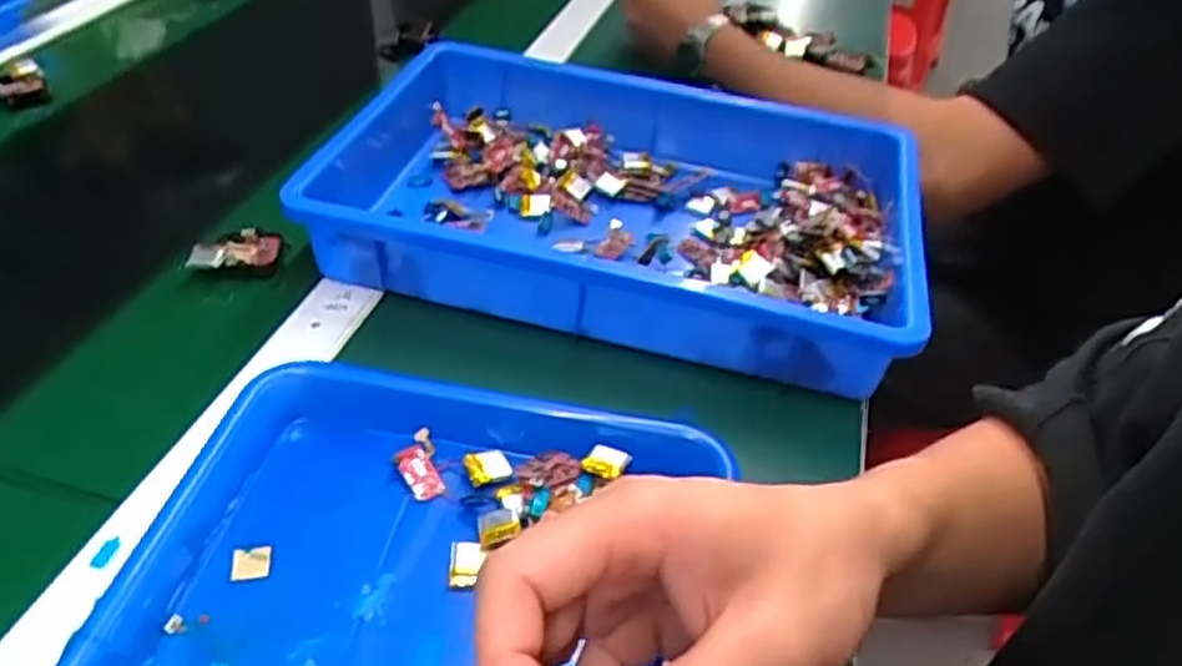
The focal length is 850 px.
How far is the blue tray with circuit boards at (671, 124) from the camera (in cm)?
59.2
